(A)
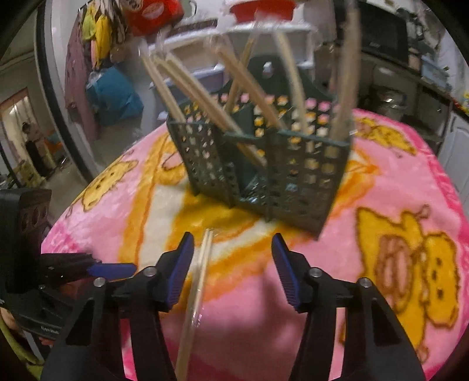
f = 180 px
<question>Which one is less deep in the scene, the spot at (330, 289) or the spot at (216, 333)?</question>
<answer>the spot at (330, 289)</answer>
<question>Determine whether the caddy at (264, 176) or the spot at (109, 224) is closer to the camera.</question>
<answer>the caddy at (264, 176)</answer>
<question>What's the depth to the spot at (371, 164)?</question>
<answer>0.237 m</answer>
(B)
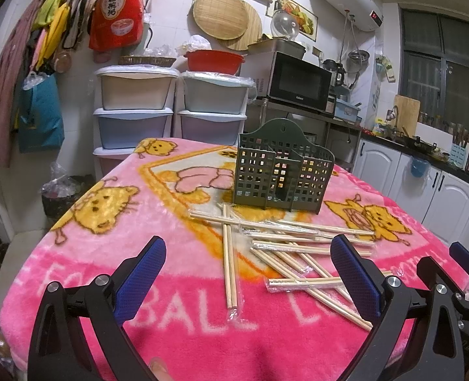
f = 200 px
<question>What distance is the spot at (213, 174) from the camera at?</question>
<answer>0.486 m</answer>
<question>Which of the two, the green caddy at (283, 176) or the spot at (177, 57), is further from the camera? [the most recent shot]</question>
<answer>the spot at (177, 57)</answer>
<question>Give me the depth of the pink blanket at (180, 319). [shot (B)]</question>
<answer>0.150 m</answer>
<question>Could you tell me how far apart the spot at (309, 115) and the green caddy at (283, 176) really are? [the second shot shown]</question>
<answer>0.910 m</answer>
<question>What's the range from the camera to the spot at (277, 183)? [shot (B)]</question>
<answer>0.357 m</answer>
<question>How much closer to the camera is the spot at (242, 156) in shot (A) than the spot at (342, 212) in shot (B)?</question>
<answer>0.217 m</answer>
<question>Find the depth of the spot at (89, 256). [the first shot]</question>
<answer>0.156 m</answer>
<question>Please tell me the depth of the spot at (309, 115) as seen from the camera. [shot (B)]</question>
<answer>1.074 m</answer>
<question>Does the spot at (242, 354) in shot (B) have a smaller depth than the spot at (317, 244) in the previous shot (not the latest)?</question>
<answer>yes</answer>
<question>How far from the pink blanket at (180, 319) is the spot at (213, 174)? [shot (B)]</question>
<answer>0.371 m</answer>
